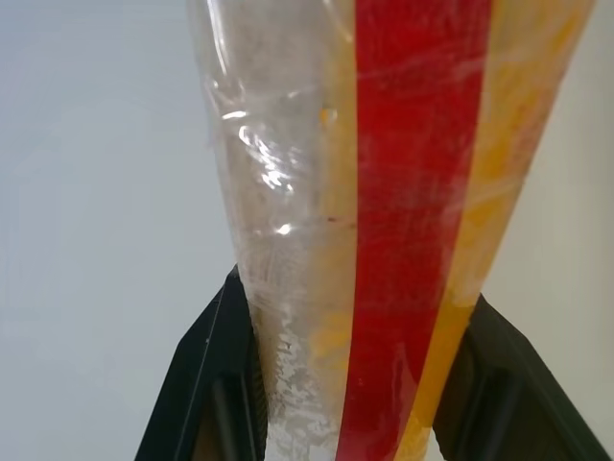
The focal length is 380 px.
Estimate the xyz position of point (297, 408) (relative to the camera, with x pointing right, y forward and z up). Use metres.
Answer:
(-0.002, 0.073, -0.034)

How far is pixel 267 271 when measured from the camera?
6.7 centimetres

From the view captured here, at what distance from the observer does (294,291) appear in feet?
0.21

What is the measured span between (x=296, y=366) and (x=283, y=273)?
1.8 cm

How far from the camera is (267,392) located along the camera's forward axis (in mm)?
74

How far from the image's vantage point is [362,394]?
0.07 metres

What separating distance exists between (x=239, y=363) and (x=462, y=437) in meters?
0.04

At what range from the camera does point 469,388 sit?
6.4cm

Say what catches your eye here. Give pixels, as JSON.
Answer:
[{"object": "bottle", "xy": [402, 192]}]

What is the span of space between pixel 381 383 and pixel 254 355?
2.3 cm

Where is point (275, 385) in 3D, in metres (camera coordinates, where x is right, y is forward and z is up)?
(-0.006, 0.073, -0.030)

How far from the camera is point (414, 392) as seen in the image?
0.07 m

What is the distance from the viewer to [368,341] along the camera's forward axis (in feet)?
0.21

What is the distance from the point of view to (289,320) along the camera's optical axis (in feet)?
0.22
